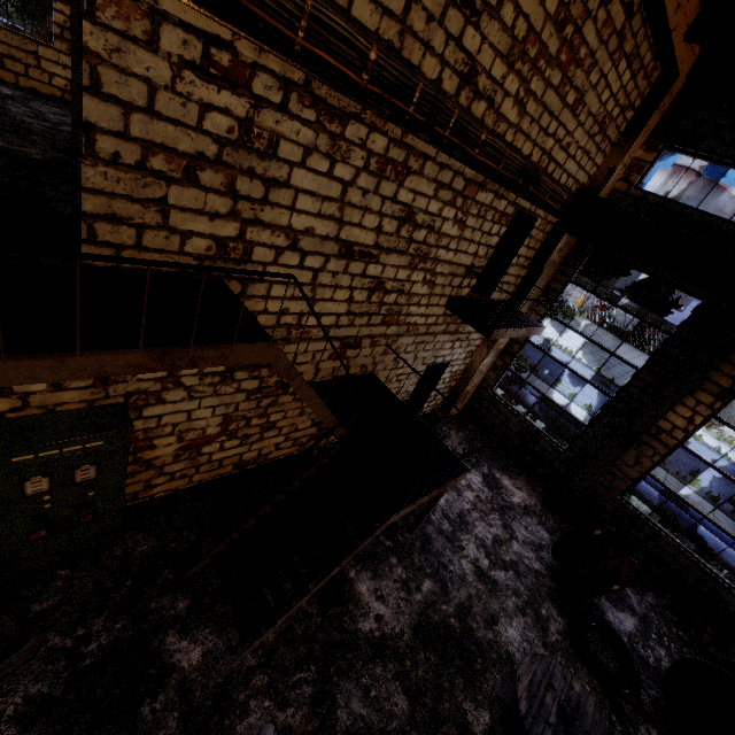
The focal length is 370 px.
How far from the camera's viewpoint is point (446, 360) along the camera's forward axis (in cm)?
1064

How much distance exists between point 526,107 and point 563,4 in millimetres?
1258

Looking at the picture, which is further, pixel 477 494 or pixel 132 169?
pixel 477 494

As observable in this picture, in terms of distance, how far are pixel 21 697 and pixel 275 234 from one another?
6.09 metres

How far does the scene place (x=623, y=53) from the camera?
6.95m

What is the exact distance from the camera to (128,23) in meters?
2.88

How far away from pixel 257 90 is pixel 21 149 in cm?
460

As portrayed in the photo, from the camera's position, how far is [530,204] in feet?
27.0

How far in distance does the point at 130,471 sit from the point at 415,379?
268 inches

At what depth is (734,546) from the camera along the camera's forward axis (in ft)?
37.9

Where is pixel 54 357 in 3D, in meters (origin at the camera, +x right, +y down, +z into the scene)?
(-2.30, -0.07, 2.71)

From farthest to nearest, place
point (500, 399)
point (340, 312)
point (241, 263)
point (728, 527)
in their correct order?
point (728, 527), point (500, 399), point (340, 312), point (241, 263)

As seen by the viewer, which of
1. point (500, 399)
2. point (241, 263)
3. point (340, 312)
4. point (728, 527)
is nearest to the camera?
point (241, 263)

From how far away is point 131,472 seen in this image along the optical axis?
19.1 feet

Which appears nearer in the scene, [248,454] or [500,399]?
[248,454]

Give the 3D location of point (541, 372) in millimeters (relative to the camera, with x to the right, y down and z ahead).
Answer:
(10297, 306, 21750)

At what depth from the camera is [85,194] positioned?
337 cm

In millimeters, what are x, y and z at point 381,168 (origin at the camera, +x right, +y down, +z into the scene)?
(203, -2813, 5188)

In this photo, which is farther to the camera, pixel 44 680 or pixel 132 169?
pixel 44 680

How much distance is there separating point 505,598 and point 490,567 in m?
0.64

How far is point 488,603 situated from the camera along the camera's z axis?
7391mm

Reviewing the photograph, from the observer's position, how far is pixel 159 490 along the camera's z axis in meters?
6.48

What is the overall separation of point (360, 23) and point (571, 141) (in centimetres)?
589
